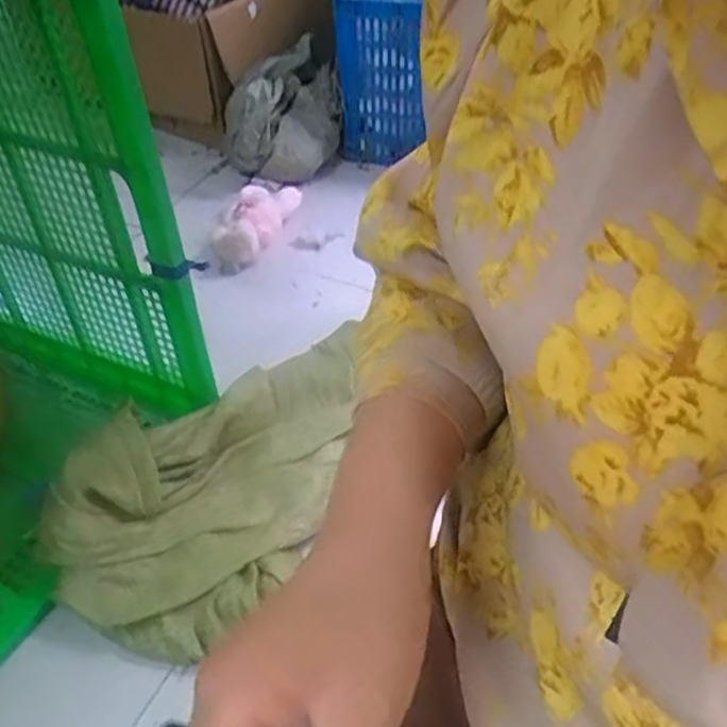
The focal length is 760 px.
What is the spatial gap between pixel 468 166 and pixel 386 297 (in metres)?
0.121

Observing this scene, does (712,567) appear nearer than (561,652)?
Yes

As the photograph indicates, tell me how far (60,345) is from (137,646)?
565 mm

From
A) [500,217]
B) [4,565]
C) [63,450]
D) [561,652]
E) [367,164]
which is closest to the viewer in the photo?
[500,217]

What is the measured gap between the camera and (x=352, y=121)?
165.2 cm

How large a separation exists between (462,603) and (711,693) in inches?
6.16

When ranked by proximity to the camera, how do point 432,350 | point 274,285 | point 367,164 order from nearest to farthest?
point 432,350
point 274,285
point 367,164

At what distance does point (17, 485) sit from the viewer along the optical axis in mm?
1045

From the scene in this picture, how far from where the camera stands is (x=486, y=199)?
257 mm

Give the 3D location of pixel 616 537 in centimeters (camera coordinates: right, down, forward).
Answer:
(7.6, 5.2, 22.8)

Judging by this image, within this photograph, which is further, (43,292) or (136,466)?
(43,292)

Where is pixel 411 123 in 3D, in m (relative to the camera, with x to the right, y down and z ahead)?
(0.106, -0.525, 1.659)

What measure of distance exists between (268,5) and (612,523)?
1761mm

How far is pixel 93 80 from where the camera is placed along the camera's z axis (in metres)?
0.847

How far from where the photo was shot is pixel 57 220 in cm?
101.0

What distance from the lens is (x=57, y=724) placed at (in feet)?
2.740

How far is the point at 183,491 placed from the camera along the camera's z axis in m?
1.018

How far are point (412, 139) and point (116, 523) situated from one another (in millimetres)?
1085

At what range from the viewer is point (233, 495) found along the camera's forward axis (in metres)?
1.019

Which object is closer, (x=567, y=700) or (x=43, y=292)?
(x=567, y=700)

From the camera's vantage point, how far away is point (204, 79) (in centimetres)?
176.3

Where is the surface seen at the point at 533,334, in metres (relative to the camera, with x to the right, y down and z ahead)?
(0.053, -0.009, 0.235)
